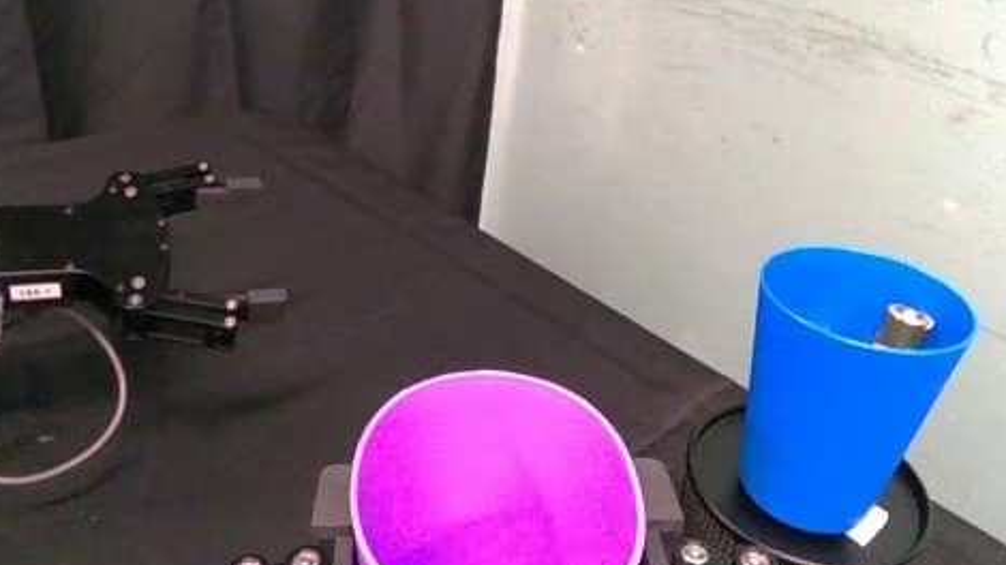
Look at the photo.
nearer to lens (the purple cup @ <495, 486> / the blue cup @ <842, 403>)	purple cup
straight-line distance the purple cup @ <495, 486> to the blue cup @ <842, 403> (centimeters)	13.3
